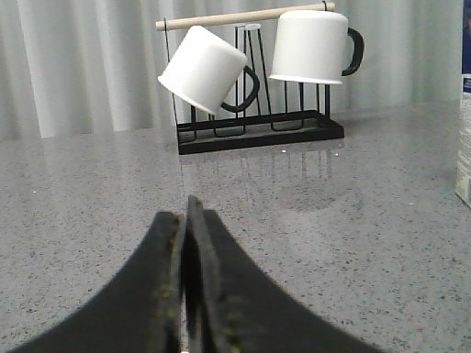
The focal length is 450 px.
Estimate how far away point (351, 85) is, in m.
0.78
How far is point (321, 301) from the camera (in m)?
0.28
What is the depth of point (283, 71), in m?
0.58
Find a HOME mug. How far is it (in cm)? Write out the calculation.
Pixel: (205, 67)
Endpoints: (195, 106), (233, 46)
Size in pixels = √((233 - 195)² + (106 - 46)²) = 71 px
Real size ≈ 8.7 cm
Distance from the camera = focal length × real size / size in pixels = 450 × 8.7 / 71 = 55.1 cm
